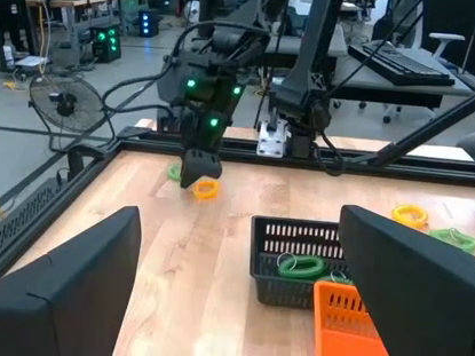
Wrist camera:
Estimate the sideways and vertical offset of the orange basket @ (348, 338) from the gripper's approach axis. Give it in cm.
right 14.2 cm, then down 25.7 cm
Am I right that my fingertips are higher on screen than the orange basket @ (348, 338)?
yes
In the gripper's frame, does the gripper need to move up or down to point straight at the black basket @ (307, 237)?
down
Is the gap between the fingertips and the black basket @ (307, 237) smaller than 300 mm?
no
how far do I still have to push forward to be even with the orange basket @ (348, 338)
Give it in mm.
199 mm
